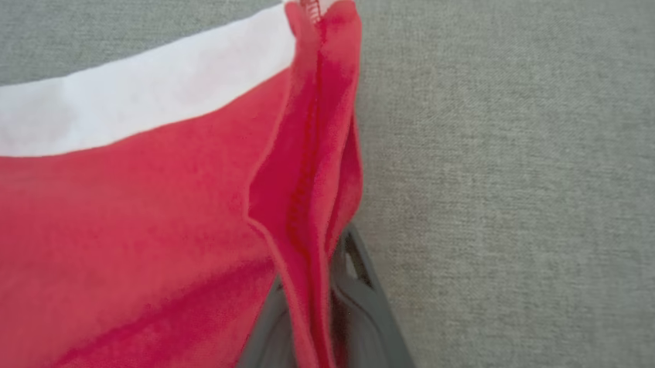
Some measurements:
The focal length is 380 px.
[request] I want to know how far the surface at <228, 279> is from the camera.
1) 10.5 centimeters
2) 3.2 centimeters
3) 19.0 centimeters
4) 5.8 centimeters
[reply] 1)
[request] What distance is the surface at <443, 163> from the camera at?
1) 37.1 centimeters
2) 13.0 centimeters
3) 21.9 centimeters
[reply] 2)
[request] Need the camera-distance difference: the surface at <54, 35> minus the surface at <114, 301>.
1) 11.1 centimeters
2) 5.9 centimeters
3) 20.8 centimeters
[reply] 2)
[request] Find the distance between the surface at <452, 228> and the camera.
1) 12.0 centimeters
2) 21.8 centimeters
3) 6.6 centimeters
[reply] 1)
